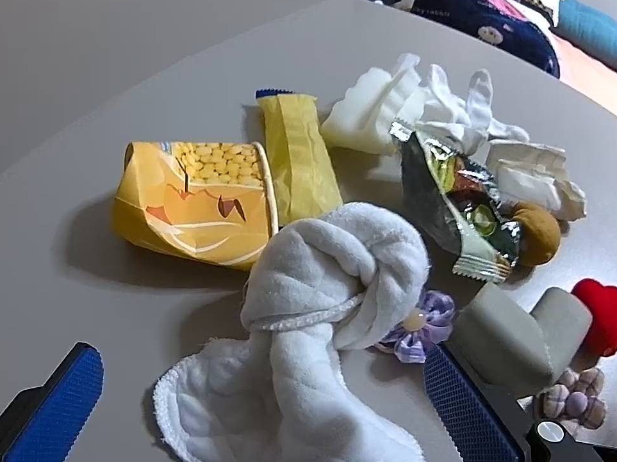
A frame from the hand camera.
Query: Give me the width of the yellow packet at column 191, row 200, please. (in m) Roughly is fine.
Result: ~0.08 meters
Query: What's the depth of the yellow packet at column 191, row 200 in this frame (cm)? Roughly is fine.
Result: ~20 centimeters
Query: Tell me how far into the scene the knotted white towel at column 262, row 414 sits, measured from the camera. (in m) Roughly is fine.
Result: ~0.15 meters
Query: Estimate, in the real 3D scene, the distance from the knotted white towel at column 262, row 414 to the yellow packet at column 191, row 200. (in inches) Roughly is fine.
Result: ~4 inches
